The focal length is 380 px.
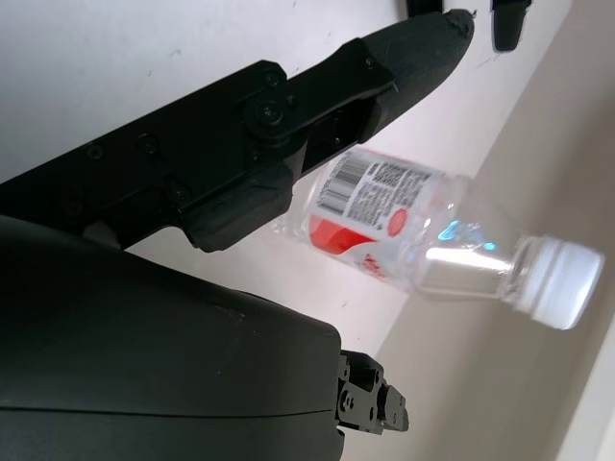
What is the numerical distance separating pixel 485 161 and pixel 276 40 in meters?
0.583

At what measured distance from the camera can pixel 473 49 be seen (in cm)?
43.7

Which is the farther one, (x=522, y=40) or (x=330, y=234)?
(x=522, y=40)

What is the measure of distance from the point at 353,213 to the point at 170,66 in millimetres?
103

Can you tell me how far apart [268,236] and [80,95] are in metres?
0.145

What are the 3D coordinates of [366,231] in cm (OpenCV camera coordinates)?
(2.2, 0.0, 16.2)

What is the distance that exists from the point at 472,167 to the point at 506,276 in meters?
0.531

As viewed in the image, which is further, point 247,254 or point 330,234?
point 247,254

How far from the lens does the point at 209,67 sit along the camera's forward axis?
0.180 m

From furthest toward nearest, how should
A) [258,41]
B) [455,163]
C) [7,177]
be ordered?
[455,163] > [258,41] > [7,177]

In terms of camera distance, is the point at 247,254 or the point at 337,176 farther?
the point at 247,254

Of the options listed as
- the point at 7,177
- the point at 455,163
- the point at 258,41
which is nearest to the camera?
the point at 7,177

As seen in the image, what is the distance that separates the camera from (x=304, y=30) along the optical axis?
0.219 metres

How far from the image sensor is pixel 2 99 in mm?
125

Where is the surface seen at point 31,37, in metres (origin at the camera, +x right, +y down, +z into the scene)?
(-0.095, -0.064, 0.125)

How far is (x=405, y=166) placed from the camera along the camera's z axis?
166 mm

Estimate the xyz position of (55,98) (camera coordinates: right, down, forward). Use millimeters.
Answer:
(-95, -49, 136)

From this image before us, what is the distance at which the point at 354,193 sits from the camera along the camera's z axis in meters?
0.167

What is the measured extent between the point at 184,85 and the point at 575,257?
0.183 metres

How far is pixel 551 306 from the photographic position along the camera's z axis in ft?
0.488

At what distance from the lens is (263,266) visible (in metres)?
0.274

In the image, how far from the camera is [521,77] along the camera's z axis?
65.9 cm

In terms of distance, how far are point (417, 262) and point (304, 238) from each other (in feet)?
0.189
